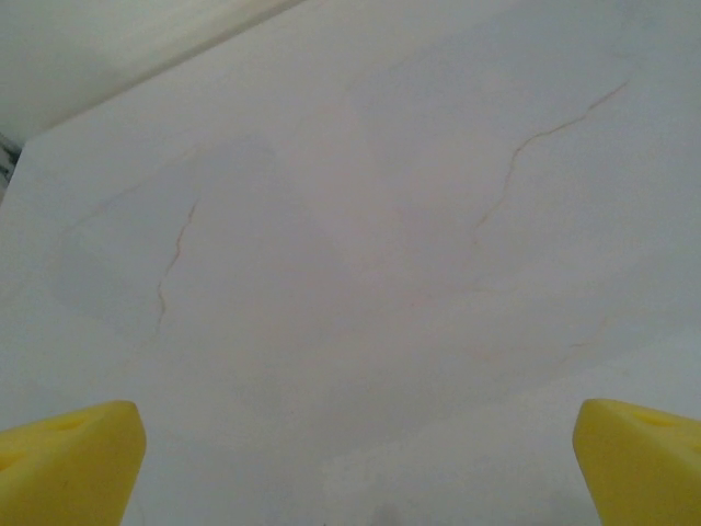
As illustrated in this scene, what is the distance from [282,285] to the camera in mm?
231

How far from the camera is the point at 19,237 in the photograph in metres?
0.353

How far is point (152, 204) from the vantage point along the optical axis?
0.313 meters

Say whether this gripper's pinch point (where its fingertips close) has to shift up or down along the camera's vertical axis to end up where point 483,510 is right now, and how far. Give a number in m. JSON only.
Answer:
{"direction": "down", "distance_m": 0.051}

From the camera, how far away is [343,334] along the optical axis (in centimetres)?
20.3

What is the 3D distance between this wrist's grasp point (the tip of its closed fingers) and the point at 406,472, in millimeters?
83

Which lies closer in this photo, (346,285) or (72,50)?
(346,285)

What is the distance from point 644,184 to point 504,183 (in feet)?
0.199

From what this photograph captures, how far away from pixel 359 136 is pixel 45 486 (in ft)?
0.808

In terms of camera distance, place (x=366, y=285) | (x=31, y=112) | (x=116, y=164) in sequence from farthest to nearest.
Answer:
(x=31, y=112), (x=116, y=164), (x=366, y=285)

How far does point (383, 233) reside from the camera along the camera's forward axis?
0.227 meters

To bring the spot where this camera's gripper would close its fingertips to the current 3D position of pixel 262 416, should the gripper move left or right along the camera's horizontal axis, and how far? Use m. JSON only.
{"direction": "left", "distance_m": 0.042}

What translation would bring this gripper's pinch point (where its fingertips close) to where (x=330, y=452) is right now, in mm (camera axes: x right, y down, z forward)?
(-10, 43, 82)

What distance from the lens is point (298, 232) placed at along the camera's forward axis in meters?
0.249

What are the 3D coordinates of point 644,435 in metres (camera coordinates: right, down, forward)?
(0.050, 0.029, 0.072)

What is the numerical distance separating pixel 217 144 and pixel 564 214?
0.249 meters

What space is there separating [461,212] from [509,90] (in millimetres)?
93

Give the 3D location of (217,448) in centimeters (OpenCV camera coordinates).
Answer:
(-6.0, 8.4, 19.2)

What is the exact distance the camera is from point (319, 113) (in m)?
0.306

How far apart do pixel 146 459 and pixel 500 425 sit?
0.161 m

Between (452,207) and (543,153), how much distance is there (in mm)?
54

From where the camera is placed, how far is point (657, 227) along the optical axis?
0.180m

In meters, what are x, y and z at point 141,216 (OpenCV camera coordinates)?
(-0.151, -0.033, 0.310)

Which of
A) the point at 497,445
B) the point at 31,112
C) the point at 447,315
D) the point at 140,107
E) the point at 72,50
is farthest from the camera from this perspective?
the point at 31,112

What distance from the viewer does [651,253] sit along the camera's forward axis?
0.575 ft

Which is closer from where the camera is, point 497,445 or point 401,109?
point 497,445

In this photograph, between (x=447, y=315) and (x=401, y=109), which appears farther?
(x=401, y=109)
